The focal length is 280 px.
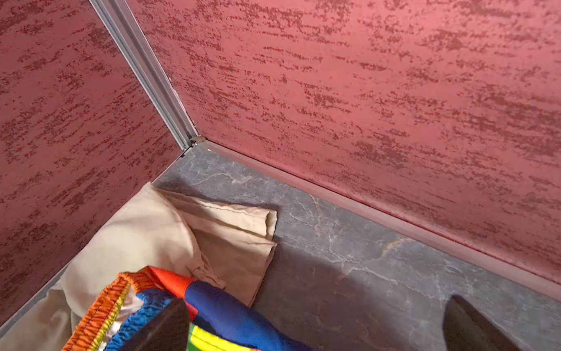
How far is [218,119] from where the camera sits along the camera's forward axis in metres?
0.54

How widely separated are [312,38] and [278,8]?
45 mm

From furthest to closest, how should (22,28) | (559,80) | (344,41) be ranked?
(22,28) → (344,41) → (559,80)

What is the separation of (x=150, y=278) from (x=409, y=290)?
298 mm

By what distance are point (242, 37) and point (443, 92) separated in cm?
24.0

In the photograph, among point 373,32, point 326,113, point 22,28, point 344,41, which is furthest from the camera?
point 22,28

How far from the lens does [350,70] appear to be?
0.907 feet

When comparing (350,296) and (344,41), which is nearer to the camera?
(344,41)

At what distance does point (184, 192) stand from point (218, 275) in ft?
0.59

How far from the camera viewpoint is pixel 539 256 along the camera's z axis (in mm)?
299

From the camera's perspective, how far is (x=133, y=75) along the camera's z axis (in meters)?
0.52

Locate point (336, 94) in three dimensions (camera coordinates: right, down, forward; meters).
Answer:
(0.067, -0.089, 0.313)

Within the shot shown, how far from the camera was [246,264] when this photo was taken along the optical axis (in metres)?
0.40

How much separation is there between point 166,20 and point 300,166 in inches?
11.41

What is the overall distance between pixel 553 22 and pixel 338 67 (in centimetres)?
17.3

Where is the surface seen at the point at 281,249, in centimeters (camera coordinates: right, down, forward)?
(0.4, 10.0, 41.3)

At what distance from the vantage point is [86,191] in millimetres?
528

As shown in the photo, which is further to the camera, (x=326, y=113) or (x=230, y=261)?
(x=230, y=261)

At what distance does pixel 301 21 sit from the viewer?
0.27 m

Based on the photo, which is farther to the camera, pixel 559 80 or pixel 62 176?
pixel 62 176

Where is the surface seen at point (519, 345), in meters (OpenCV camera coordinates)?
(0.258, 0.171, 0.278)

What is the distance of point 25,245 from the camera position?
19.05 inches

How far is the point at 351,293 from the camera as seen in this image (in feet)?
1.16
